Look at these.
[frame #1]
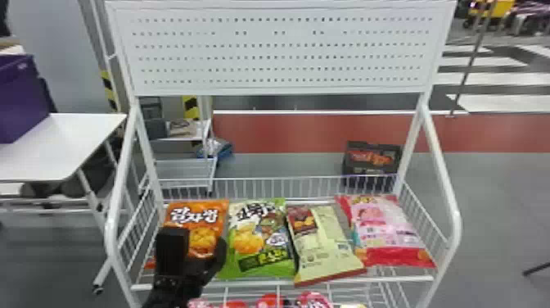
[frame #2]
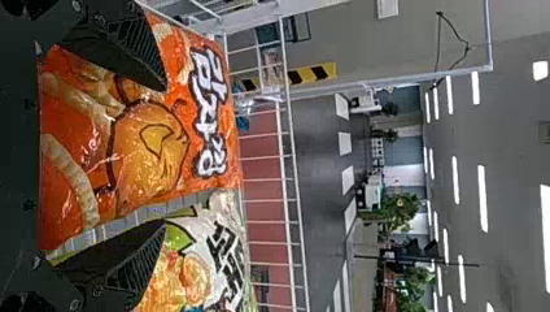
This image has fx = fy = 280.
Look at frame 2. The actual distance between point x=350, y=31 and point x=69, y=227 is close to 2.05 meters.
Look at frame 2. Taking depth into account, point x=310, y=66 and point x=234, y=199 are 1.86 meters apart.
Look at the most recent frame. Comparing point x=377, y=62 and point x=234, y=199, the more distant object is point x=377, y=62.
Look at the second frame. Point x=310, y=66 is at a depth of 2.04 meters.
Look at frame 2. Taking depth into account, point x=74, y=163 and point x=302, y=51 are 2.06 meters apart.
